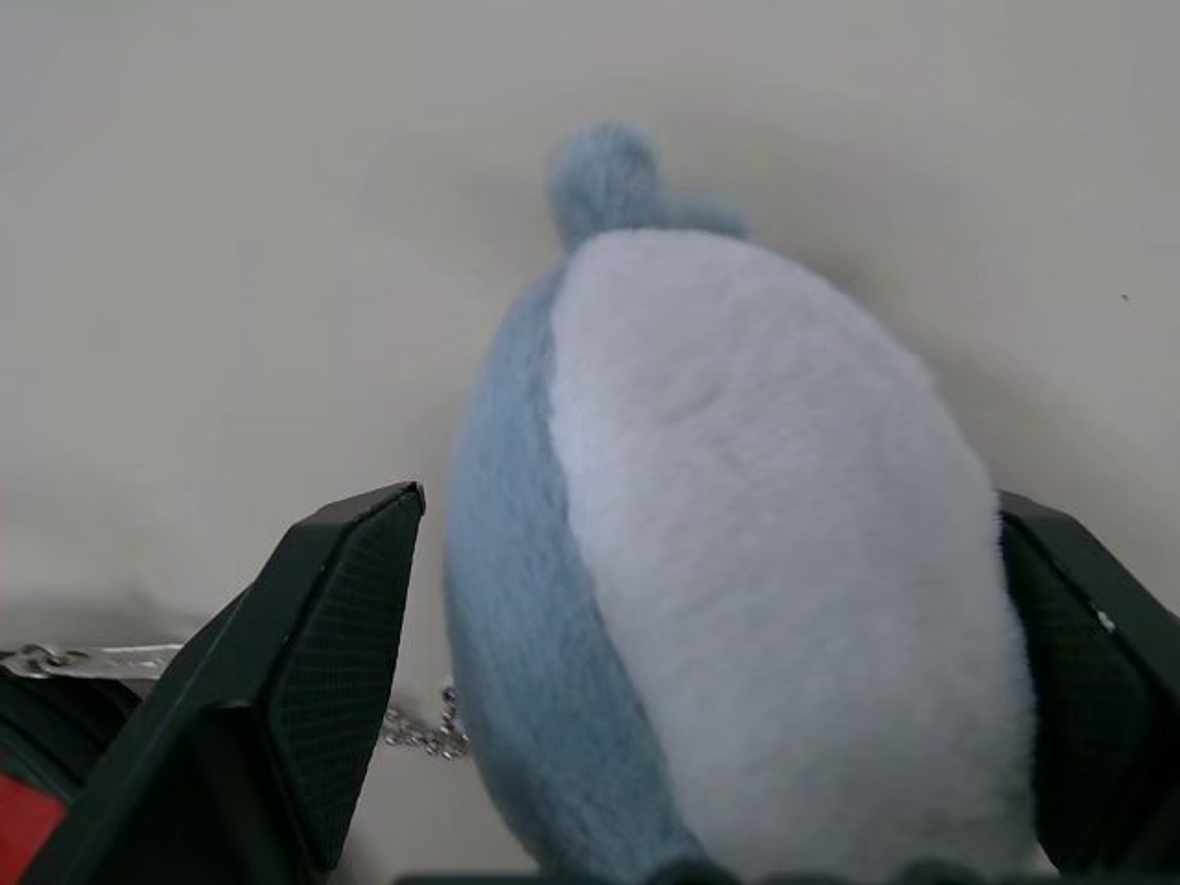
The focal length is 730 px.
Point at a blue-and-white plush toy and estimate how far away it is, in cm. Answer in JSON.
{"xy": [740, 640], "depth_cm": 6.3}
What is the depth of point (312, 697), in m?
0.067
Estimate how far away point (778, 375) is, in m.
0.072
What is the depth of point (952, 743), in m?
0.066
